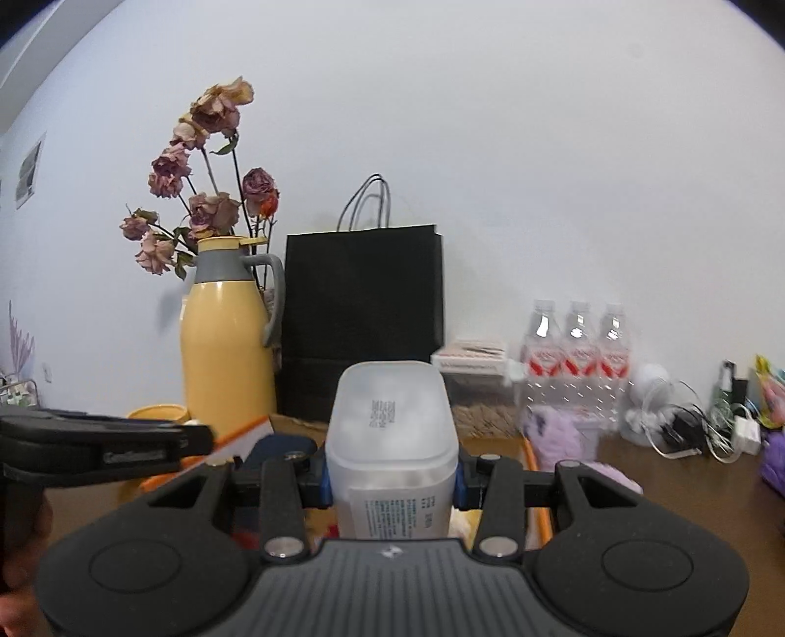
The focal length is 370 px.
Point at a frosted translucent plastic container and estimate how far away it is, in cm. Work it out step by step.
Location: (391, 448)
Endpoints: (326, 450), (457, 450)
Apparent span = 457 − 326 = 131 px
True span ≈ 3.7 cm
Depth = focal length × true span / apparent span = 370 × 3.7 / 131 = 10.5 cm
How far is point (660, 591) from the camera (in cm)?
3.6
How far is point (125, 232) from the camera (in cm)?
54.4
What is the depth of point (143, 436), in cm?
10.7
